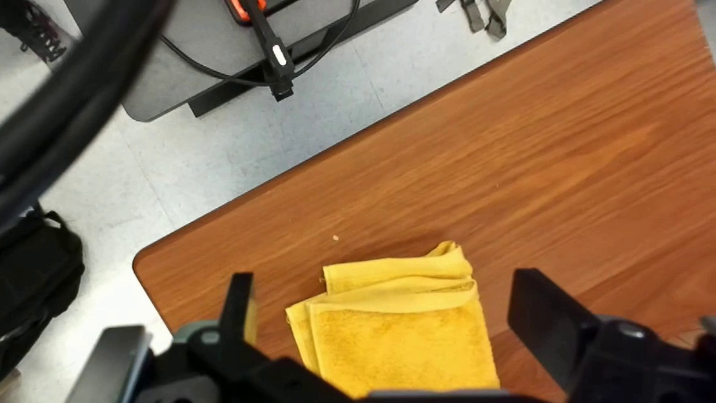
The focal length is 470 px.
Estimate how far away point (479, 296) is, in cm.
49.2
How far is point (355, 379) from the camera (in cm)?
48.8
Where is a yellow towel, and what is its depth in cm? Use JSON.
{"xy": [406, 348], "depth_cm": 48.3}
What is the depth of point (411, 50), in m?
1.130
